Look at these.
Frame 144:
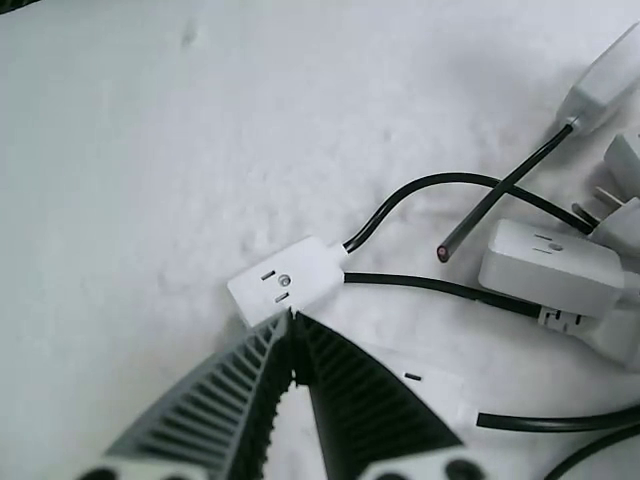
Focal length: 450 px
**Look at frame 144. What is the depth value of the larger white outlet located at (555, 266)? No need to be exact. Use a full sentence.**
The larger white outlet located at (555, 266) has a depth from the camera of 0.16 meters.

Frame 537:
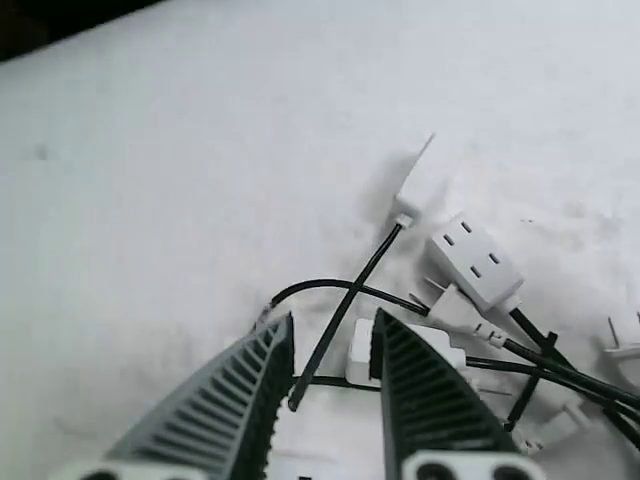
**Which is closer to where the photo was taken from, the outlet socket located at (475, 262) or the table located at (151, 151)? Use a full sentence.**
Weighing the outlet socket located at (475, 262) against the table located at (151, 151) for camera distance, the nearer is the outlet socket.

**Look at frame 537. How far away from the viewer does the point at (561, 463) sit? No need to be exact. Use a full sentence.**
The z-distance from the camera to the point at (561, 463) is 0.20 meters.

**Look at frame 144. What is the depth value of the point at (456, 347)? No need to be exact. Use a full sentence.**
The z-distance from the camera to the point at (456, 347) is 0.18 meters.

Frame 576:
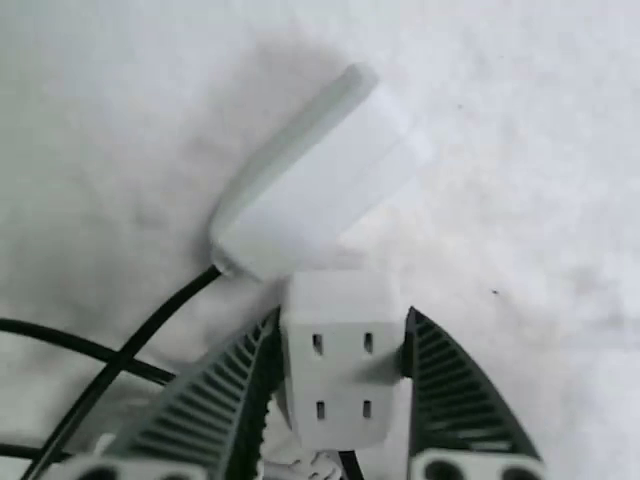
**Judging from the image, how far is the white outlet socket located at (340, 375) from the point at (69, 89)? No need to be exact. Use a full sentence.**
The straight-line distance between the white outlet socket located at (340, 375) and the point at (69, 89) is 0.09 meters.

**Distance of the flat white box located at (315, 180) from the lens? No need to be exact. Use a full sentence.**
The camera sees the flat white box located at (315, 180) at a depth of 0.10 meters.

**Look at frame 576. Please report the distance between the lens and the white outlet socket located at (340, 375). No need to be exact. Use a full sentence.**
The scene depth at the white outlet socket located at (340, 375) is 0.11 meters.

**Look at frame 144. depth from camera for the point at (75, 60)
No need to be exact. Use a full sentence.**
Judging by eye, the point at (75, 60) is 0.29 meters from the camera.

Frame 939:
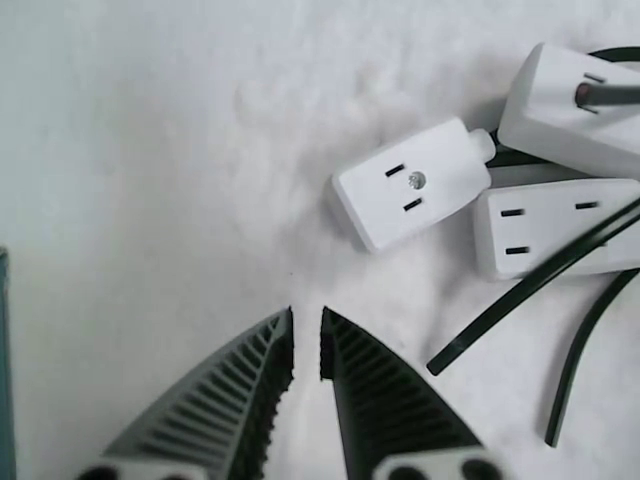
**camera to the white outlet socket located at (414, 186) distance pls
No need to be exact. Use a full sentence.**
The range from the camera to the white outlet socket located at (414, 186) is 0.13 meters.

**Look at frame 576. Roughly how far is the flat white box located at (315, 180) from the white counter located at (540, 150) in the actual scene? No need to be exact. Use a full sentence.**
A straight line from the flat white box located at (315, 180) to the white counter located at (540, 150) would be 0.05 meters long.

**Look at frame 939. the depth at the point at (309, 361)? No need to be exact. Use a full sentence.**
The distance from the camera to the point at (309, 361) is 0.15 meters.

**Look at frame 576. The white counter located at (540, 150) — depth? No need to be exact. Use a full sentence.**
Along the camera's viewing axis, the white counter located at (540, 150) is 0.10 meters out.

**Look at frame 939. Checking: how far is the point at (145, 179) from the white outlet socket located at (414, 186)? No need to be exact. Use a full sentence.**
The point at (145, 179) and the white outlet socket located at (414, 186) sit about 0.10 meters from each other.

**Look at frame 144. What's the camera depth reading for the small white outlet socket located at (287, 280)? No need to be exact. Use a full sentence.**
The camera is separated from the small white outlet socket located at (287, 280) by 0.18 meters.

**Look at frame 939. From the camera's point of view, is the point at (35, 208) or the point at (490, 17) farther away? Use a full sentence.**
When the point at (490, 17) and the point at (35, 208) are compared by camera distance, the farther is the point at (35, 208).

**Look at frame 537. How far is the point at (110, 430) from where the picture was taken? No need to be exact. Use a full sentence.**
From where the picture was taken, the point at (110, 430) is about 0.23 meters away.

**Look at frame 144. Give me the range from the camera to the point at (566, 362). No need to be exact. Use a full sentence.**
Relative to the camera, the point at (566, 362) sits at a depth of 0.17 meters.

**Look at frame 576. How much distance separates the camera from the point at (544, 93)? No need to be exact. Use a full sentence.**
The camera's distance to the point at (544, 93) comes out to 0.09 meters.

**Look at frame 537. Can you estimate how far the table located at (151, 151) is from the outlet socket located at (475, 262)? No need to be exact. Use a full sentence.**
A straight line from the outlet socket located at (475, 262) to the table located at (151, 151) would be 0.19 meters long.

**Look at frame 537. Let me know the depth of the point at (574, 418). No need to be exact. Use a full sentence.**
The camera's distance to the point at (574, 418) comes out to 0.21 meters.

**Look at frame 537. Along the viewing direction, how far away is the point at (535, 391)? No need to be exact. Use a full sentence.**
Looking through the camera, the point at (535, 391) is about 0.21 meters away.

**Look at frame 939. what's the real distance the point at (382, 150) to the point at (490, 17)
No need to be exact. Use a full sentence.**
From the point at (382, 150) to the point at (490, 17) it is 0.06 meters.

